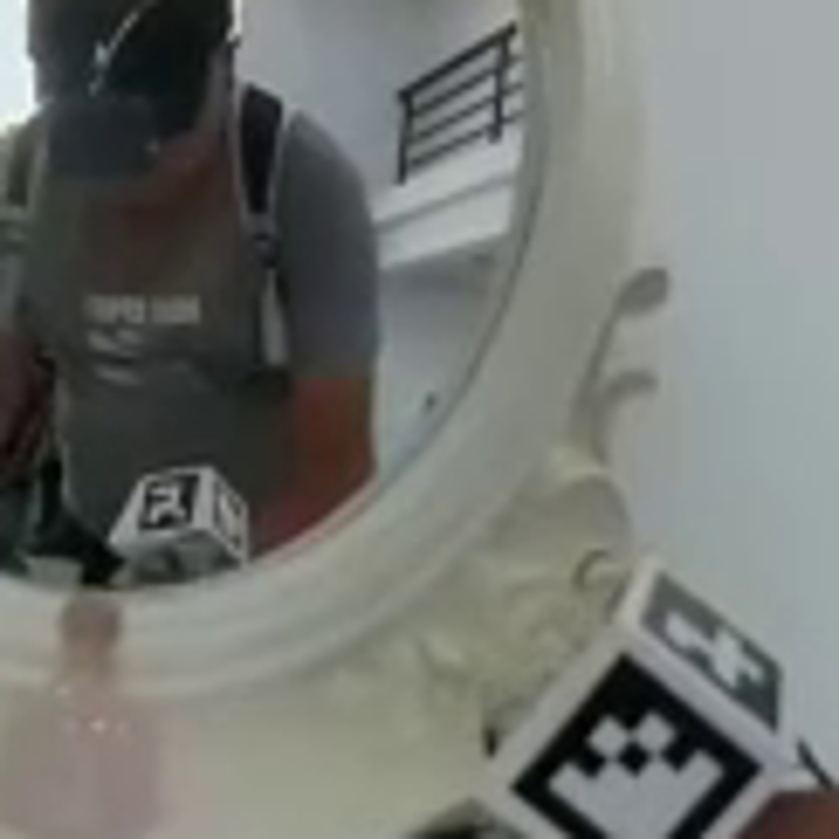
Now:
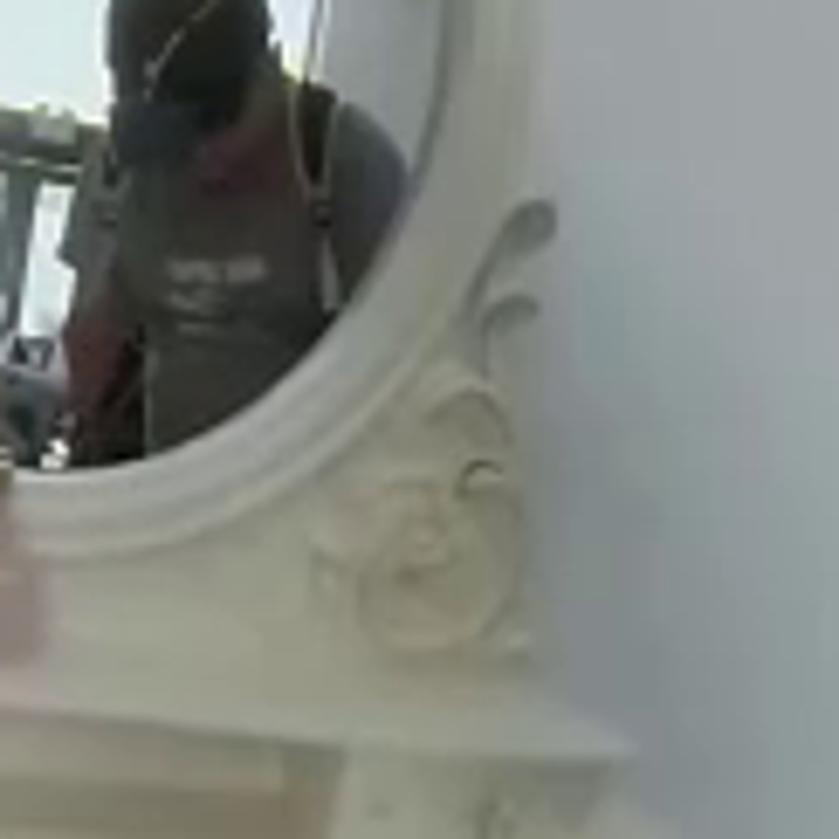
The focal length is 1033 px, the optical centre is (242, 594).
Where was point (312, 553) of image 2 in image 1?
[431, 669]
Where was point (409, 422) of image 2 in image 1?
[528, 517]
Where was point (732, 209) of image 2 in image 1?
[815, 263]
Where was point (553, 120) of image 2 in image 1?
[661, 175]
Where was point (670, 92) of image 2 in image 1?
[757, 142]
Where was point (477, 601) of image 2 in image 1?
hidden
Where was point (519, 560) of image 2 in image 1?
hidden
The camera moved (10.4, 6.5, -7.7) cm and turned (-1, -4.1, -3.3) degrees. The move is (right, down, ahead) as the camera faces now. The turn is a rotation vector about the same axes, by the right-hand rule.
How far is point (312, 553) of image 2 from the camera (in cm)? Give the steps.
Match in image 1: (431, 669)
Lens distortion: small
With the camera's turn undone = (431, 669) rotated by (1, 4.1, 3.3) degrees = (504, 665)
Disparity in x = 504 - 312 = 192 px
Pixels from centre = 504 - 242 = 262 px
Depth = (focal length * move right - pixels from centre * move ahead) / disparity = (1033 * 10.4 - 262 * (-7.7)) / 192 = (10743.2 - (-2017.4)) / 192 = 12760.6 / 192 = 66.5 cm
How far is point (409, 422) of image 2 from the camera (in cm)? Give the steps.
Match in image 1: (528, 517)
Lens distortion: small
With the camera's turn undone = (528, 517) rotated by (1, 4.1, 3.3) degrees = (614, 516)
Disparity in x = 614 - 409 = 205 px
Pixels from centre = 614 - 242 = 372 px
Depth = (focal length * move right - pixels from centre * move ahead) / disparity = (1033 * 10.4 - 372 * (-7.7)) / 205 = (10743.2 - (-2864.4)) / 205 = 13607.6 / 205 = 66.4 cm
